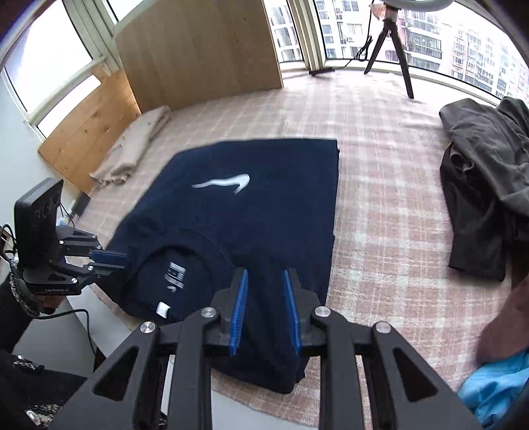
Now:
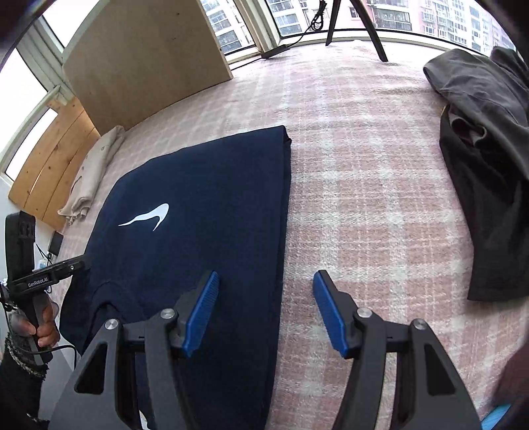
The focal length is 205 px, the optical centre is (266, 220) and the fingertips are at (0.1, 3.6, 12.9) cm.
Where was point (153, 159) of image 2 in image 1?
[221, 142]
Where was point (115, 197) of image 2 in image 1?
[178, 166]
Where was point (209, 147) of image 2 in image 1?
[279, 143]
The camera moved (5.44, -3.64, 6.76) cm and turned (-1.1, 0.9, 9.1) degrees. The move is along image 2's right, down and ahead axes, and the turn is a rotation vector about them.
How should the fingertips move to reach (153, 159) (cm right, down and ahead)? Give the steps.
In image 1: (221, 142)
Lens distortion: too large to triangulate
Depth ≈ 22.3 cm
Right of the camera ≈ -14.3 cm
Down from the camera ≈ -7.7 cm
Offset = (right, down, depth) - fingertips = (-14.3, -7.7, 22.3) - (0.1, 3.6, 12.9) = (-14.4, -11.3, 9.4) cm
If I closed now, would that point be between the fingertips? no
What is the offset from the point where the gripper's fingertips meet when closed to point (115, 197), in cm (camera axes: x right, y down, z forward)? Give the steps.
In image 1: (178, 166)
Lens distortion: too large to triangulate
Depth ≈ 21.9 cm
Right of the camera ≈ -20.3 cm
Down from the camera ≈ -3.0 cm
Offset = (right, down, depth) - fingertips = (-20.3, -3.0, 21.9) - (0.1, 3.6, 12.9) = (-20.4, -6.6, 9.0) cm
If I closed now, would that point be between the fingertips? no
